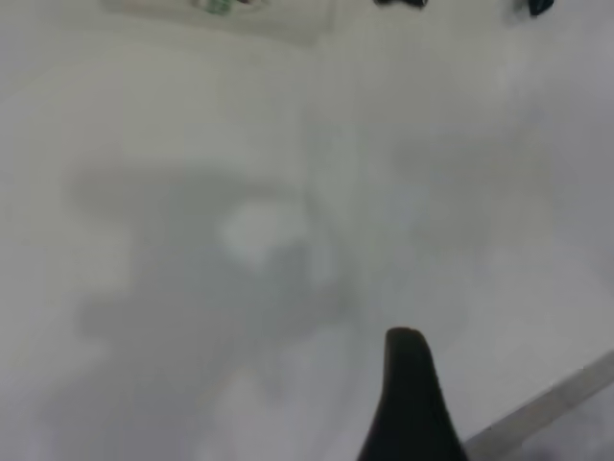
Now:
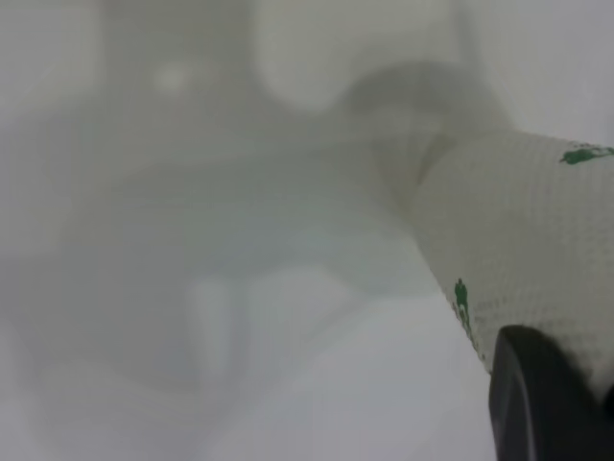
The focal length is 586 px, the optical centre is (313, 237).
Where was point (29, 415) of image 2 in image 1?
out of view
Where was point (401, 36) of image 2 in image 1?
out of view
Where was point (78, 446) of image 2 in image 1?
out of view
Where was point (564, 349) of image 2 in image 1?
on the gripper
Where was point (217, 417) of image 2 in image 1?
[73, 246]
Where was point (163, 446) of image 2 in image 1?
[30, 270]
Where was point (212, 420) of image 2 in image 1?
[69, 249]
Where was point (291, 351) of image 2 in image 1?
[128, 191]
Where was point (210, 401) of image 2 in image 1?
[66, 232]
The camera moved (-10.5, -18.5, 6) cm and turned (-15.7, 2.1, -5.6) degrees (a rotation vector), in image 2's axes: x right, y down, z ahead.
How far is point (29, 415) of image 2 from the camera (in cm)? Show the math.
In image 1: out of view, so can't triangulate
Depth by eye ≈ 24.8 cm
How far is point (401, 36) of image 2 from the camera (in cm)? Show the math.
In image 1: out of view, so can't triangulate
Depth by eye ≈ 22.9 cm
